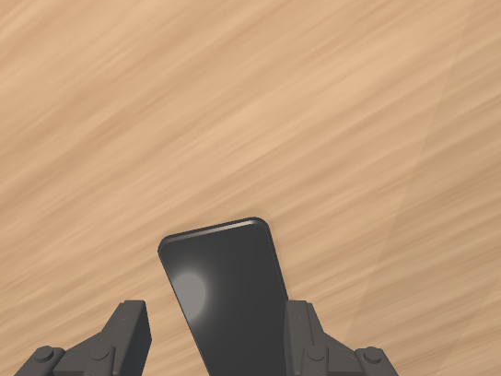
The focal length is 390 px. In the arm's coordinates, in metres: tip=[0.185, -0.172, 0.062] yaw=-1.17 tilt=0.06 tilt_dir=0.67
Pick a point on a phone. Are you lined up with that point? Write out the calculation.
Phone: pixel (232, 304)
Spot straight below the gripper: (236, 182)
Gap right in the picture ~ -0.005 m
Gap up in the picture ~ -0.088 m
Picture right, in the arm's axes = (cos(yaw), sin(yaw)) = (cos(-1.17), sin(-1.17)) = (0.390, -0.921)
Picture up, in the arm's axes = (-sin(yaw), cos(yaw)) = (0.921, 0.390)
Move = gap right * picture right + gap up * picture up = -0.005 * (0.390, -0.921) + (-0.088) * (0.921, 0.390) = (-0.083, -0.030) m
Goal = tip + move = (0.185, -0.172) + (-0.083, -0.030) = (0.102, -0.202) m
Length of the move = sqrt((-0.083)**2 + (-0.030)**2) = 0.088 m
Lined up (within 0.02 m)? 0.088 >= 0.02, so no
